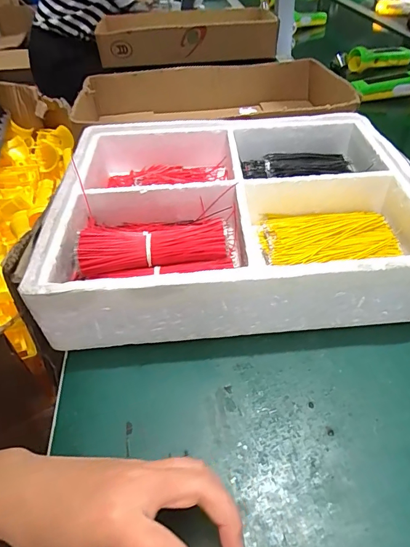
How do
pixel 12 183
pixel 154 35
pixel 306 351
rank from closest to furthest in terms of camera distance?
pixel 306 351 → pixel 12 183 → pixel 154 35

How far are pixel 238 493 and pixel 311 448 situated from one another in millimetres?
64

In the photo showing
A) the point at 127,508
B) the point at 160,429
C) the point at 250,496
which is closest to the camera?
the point at 127,508

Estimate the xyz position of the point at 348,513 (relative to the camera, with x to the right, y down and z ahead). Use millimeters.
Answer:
(98, 163, 263)

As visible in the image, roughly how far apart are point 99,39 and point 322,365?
90.3 centimetres

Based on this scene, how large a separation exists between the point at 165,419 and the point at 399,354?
21.5cm

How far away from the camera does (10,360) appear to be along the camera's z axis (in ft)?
1.579

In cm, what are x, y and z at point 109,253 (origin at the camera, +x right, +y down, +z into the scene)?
(-8.3, -1.8, 36.4)

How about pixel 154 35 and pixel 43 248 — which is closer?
pixel 43 248

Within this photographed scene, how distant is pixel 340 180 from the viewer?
1.416ft

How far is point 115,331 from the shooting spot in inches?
14.31

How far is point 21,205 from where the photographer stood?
0.577 metres

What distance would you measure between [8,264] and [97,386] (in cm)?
16.3

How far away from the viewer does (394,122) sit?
79.2cm

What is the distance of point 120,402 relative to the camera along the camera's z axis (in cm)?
34.2

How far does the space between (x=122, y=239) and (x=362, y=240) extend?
237 millimetres

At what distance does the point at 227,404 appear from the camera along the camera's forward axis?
1.082ft

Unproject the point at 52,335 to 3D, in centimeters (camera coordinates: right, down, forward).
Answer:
(-13.2, 5.4, 36.2)

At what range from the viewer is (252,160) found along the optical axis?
1.823 feet

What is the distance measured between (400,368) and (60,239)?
0.330m

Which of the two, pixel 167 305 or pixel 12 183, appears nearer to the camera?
pixel 167 305

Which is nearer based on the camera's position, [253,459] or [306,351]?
[253,459]

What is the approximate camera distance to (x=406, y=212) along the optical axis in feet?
1.304
